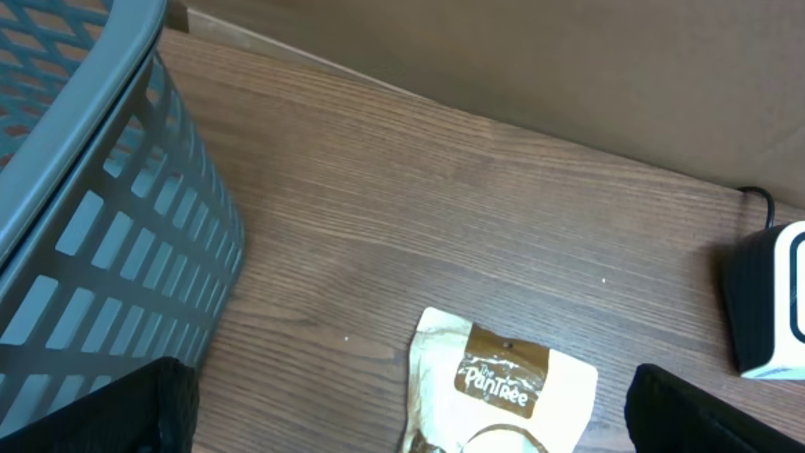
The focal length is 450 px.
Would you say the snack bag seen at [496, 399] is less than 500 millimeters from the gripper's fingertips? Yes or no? Yes.
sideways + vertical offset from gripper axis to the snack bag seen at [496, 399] 71 millimeters to the right, then 207 millimeters down.
